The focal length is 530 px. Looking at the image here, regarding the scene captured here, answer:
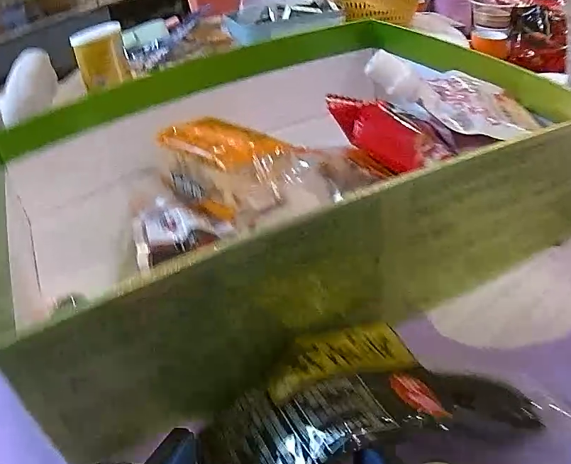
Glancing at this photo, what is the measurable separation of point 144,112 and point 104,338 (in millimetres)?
210

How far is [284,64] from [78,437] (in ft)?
0.904

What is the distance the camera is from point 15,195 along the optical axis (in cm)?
29.8

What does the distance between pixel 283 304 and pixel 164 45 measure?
837mm

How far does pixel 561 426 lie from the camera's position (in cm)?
16.1

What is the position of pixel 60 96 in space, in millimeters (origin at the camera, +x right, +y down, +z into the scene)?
(-412, -266, 912)

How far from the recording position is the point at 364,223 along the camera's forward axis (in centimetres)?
17.4

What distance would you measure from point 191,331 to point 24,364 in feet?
0.173

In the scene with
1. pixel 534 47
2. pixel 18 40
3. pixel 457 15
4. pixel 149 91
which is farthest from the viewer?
pixel 457 15

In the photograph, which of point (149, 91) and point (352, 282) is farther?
point (149, 91)

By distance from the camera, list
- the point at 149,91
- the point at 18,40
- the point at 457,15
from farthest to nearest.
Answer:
the point at 457,15, the point at 18,40, the point at 149,91

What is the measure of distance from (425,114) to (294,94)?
14.7 centimetres

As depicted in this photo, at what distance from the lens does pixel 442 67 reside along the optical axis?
1.052 feet

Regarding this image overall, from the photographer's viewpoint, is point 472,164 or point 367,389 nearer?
point 367,389

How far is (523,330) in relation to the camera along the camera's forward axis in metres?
0.201

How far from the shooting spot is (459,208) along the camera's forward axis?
193 millimetres

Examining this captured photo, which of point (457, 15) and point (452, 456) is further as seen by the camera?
point (457, 15)

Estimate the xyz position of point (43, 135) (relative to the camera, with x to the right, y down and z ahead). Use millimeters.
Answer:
(-145, -63, 298)

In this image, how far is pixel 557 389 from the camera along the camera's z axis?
175mm

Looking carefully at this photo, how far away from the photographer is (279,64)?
0.352 metres

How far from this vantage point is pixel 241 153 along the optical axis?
0.872 ft

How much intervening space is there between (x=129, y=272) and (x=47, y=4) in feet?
7.203

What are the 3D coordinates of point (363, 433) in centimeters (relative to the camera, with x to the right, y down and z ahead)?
(2.3, 5.7, 14.4)
